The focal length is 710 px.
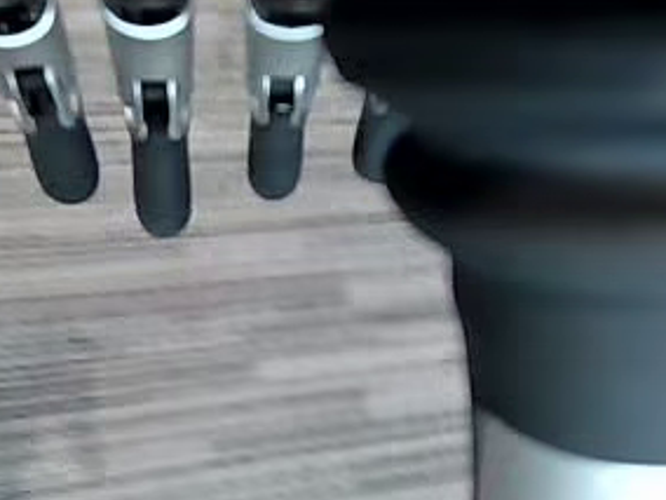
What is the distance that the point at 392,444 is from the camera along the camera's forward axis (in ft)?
2.057

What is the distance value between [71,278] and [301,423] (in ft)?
0.762

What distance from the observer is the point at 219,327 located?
607 mm

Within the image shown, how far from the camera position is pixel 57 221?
1.931 feet

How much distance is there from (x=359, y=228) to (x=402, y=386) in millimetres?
153

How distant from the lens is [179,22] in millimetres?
138

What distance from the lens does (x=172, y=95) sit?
0.158 m

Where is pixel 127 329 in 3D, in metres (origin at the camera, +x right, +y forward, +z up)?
(-0.172, 0.578, -0.066)

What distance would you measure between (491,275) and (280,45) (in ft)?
0.337

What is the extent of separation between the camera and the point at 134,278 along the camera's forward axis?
59.6 centimetres

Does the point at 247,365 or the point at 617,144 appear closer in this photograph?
the point at 617,144

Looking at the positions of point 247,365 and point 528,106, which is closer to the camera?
point 528,106

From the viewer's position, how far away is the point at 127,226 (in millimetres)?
609

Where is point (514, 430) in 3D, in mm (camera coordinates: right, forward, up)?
(16, 63, -16)

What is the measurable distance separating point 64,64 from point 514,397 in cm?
11.3

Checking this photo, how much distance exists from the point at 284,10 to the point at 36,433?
1.582 feet

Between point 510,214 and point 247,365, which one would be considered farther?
point 247,365

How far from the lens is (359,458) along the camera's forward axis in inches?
24.07

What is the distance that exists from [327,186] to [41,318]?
29.1 cm

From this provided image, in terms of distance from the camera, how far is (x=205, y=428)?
1.880ft

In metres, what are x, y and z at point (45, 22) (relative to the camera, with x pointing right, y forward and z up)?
(-0.049, 0.122, 0.039)
